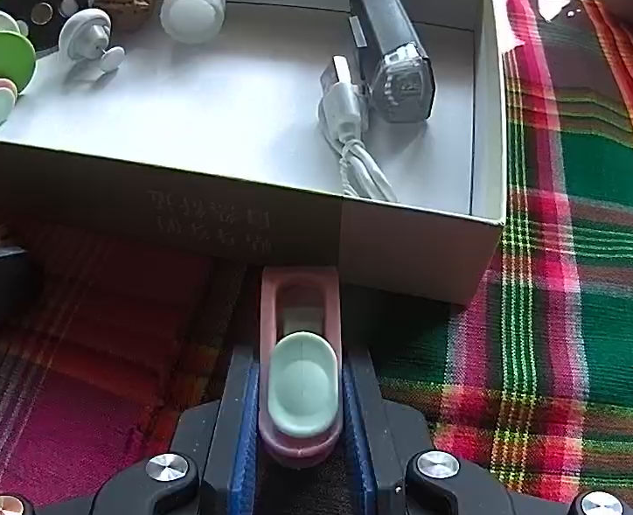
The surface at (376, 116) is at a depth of 18.8 cm.
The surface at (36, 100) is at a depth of 19.8 cm.
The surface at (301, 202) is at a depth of 12.4 cm.
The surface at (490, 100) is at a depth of 15.8 cm.
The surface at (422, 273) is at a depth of 13.6 cm.
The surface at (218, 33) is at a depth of 22.3 cm.
